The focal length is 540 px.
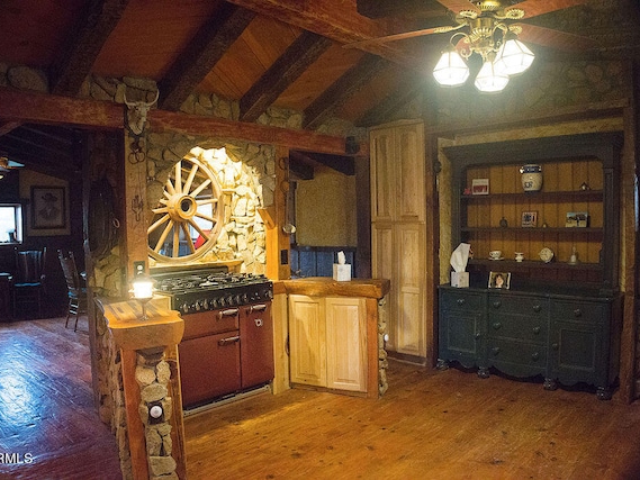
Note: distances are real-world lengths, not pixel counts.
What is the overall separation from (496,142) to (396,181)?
105 centimetres

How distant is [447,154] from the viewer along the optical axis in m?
5.53

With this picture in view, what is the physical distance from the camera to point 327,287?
471cm

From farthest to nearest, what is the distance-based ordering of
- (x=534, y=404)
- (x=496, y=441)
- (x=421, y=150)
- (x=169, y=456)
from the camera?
(x=421, y=150) → (x=534, y=404) → (x=496, y=441) → (x=169, y=456)

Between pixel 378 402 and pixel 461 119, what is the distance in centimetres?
276

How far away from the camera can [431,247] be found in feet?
18.0

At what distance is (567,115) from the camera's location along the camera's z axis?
468cm

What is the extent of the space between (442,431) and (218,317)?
75.5 inches

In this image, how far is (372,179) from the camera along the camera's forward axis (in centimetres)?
584

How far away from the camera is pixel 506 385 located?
496 cm

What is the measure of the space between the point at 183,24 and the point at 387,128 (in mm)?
2591

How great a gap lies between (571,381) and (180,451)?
333 cm

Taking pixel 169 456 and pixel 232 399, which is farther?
pixel 232 399

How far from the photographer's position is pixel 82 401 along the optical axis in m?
4.71

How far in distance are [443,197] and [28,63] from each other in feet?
13.0

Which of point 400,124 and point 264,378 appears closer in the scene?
point 264,378

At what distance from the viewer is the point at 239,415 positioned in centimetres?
433

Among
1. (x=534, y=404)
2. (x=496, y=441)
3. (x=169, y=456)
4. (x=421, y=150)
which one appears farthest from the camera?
(x=421, y=150)

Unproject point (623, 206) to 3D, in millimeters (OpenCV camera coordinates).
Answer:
(2537, -282, 4597)

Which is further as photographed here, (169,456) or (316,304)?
(316,304)

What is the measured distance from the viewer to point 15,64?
3.54 metres

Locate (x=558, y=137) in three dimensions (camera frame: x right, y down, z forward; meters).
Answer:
(2.09, -0.90, 4.80)

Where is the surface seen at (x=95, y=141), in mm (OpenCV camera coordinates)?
(-1792, -788, 4279)
